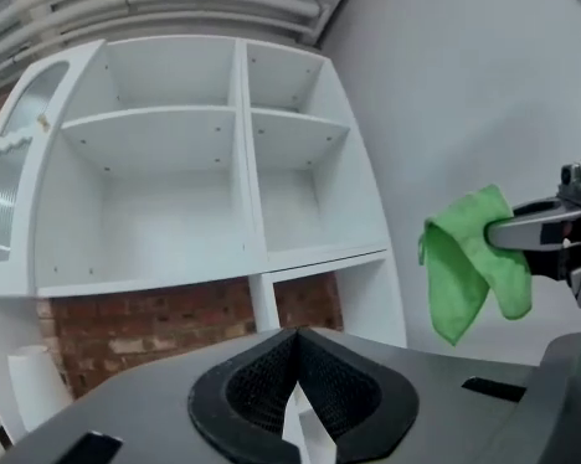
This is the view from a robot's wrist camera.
From this vantage point, how far off is the point at (211, 116)? (in meters)
Answer: 0.340 metres
Which one is more in the foreground, the point at (260, 185) or the point at (190, 108)?
Answer: the point at (190, 108)
How much farther away does the point at (317, 192) sit than the point at (334, 151)? (in meters)
Answer: 0.117 metres
What distance separates the point at (144, 316) from the camera? (in meters)
Answer: 0.446 metres
how far is the point at (190, 108) from the point at (349, 346) in real life
(in meters)
Answer: 0.440 metres
Estimate how far from the lens the point at (349, 346) is. (in meters)
Answer: 0.081 metres
